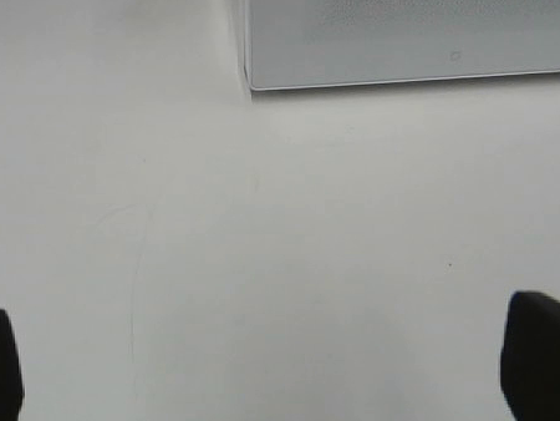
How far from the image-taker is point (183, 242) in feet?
1.447

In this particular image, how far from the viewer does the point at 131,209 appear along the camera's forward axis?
459 mm

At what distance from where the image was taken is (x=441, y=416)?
366 millimetres

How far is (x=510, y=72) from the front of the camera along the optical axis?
544mm

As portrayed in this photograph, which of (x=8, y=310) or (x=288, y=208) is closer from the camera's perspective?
(x=8, y=310)

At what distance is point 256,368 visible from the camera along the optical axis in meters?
0.382

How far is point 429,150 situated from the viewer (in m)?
0.505

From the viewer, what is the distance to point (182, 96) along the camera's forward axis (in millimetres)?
542

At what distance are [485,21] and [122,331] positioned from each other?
1.203 ft

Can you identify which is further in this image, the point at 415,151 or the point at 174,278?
the point at 415,151

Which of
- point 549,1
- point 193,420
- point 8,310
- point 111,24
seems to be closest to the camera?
point 193,420

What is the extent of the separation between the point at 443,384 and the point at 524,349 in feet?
0.923

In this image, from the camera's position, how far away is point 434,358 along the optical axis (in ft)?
1.278

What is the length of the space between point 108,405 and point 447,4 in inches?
14.87

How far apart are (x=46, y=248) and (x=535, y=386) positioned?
38.6cm

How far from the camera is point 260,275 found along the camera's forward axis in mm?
425

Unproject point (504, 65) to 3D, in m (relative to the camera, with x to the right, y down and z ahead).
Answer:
(0.193, -0.125, 0.537)

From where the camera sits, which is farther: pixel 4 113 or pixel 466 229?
pixel 4 113

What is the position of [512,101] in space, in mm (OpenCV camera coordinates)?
(202, -95, 543)

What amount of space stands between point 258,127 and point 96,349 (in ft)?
0.747

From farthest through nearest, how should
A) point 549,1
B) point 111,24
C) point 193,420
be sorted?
point 111,24, point 549,1, point 193,420

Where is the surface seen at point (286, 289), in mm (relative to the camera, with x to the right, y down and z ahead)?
(5, 54, 418)

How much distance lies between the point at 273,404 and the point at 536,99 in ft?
1.179
